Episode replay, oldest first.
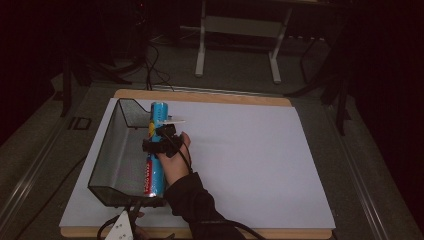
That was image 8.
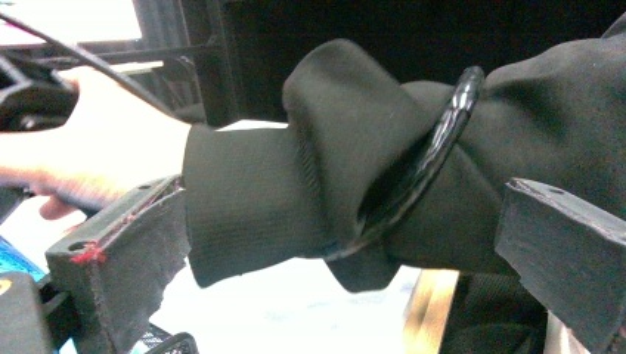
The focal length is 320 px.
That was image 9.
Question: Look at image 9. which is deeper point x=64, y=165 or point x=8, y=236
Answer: point x=8, y=236

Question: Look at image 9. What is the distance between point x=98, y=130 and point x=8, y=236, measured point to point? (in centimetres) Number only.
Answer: 33.9

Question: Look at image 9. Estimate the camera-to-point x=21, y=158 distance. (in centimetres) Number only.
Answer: 13.4

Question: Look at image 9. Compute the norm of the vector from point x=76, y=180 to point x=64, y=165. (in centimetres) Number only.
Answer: 0.8

